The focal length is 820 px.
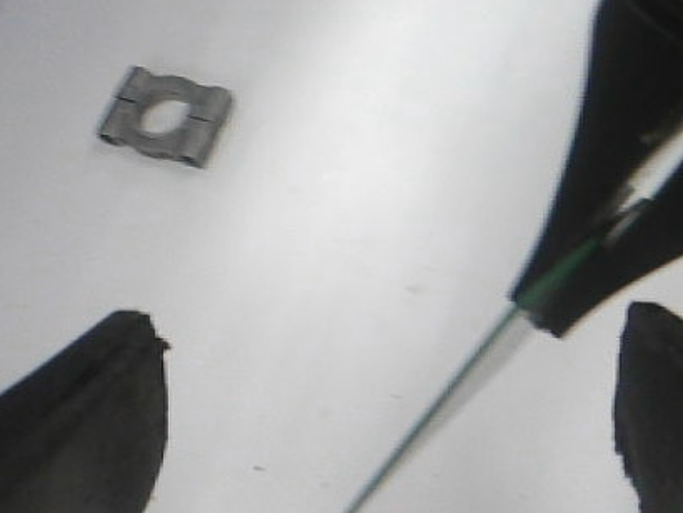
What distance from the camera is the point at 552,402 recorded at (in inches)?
12.01

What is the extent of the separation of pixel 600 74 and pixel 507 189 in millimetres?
196

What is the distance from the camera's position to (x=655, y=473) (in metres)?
0.10

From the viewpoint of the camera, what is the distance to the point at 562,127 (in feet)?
1.15

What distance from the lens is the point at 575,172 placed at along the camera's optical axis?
0.16m

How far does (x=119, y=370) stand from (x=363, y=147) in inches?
10.53

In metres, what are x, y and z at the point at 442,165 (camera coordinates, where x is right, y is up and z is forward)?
(0.044, 0.039, 0.351)

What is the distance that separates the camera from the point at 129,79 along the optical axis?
0.38m

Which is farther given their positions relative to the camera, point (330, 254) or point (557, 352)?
point (330, 254)

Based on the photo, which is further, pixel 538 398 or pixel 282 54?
pixel 282 54

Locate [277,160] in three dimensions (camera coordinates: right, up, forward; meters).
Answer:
(-0.029, 0.043, 0.363)

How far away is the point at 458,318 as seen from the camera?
0.32m

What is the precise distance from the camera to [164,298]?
344 mm

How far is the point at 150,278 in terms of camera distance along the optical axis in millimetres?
348

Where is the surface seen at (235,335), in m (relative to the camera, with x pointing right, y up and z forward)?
(-0.042, -0.031, 0.333)

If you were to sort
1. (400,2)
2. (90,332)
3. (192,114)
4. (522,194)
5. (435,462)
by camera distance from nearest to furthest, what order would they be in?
(90,332) < (435,462) < (522,194) < (192,114) < (400,2)

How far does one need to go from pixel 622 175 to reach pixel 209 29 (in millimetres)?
289

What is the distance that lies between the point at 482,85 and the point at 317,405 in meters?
0.16

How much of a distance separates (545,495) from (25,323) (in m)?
0.21

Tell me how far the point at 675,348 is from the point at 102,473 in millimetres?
68

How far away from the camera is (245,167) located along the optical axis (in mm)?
364

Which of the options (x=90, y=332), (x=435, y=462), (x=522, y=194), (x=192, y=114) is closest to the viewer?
(x=90, y=332)

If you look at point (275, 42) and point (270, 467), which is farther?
point (275, 42)
